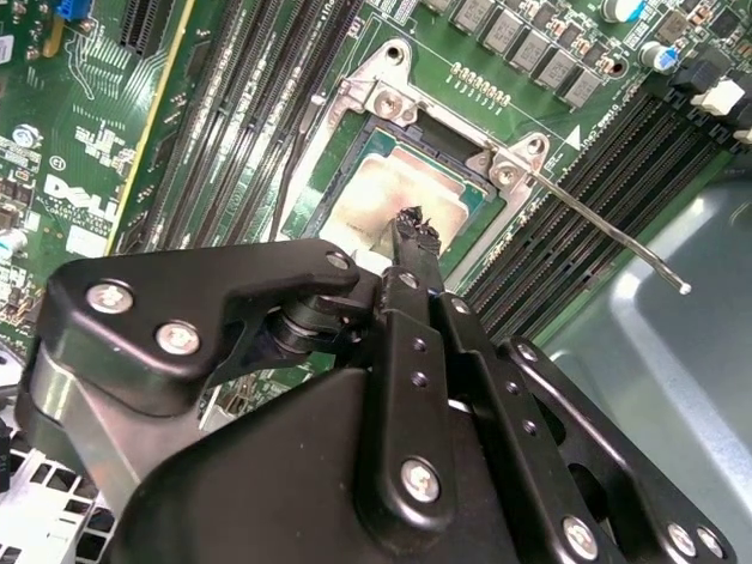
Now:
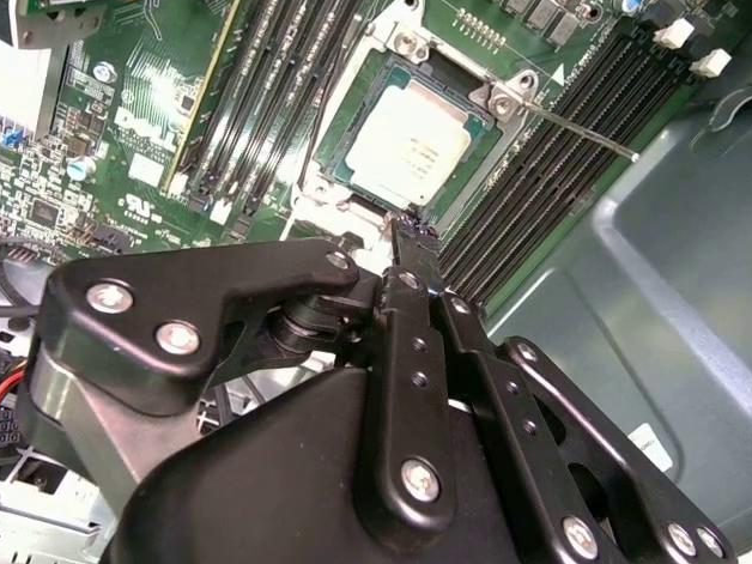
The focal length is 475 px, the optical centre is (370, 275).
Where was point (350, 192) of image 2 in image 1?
hidden
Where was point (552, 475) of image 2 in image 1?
on the gripper
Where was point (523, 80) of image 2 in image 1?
[532, 144]
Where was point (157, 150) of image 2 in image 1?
[98, 222]
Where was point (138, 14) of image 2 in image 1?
[62, 70]
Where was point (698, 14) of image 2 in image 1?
[745, 70]
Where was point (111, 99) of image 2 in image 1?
[39, 166]
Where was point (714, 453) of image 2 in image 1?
out of view
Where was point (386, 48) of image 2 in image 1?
[364, 109]
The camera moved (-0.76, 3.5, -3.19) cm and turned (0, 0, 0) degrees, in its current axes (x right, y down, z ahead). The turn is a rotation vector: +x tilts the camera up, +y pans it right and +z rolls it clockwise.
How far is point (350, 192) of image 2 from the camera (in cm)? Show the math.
Same point in image 1: hidden, so can't triangulate
Depth by eye ≈ 21.4 cm
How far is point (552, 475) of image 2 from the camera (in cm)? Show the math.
Same point in image 1: it moves with the camera, so can't triangulate
Depth by eye ≈ 7.6 cm
